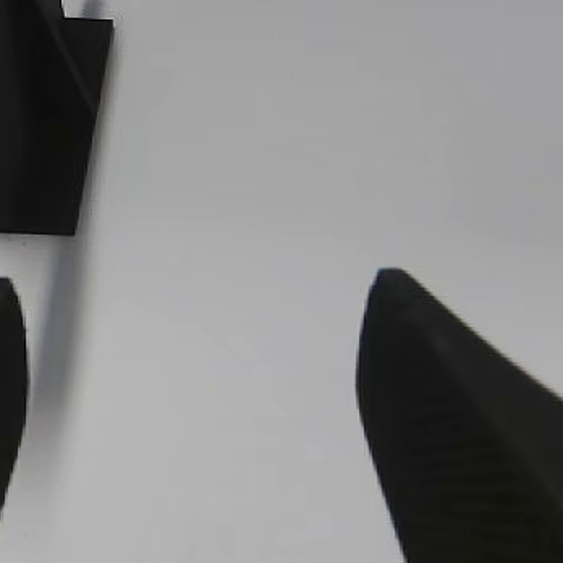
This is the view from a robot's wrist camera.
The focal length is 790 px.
(1) To center the gripper on the black stand seen at (16, 57), go left or right?
Solution: Left
(2) Depth of the black stand seen at (16, 57) from the viewer? Roughly is fine. Spell it out.
Solution: Three hundred sixty-five millimetres
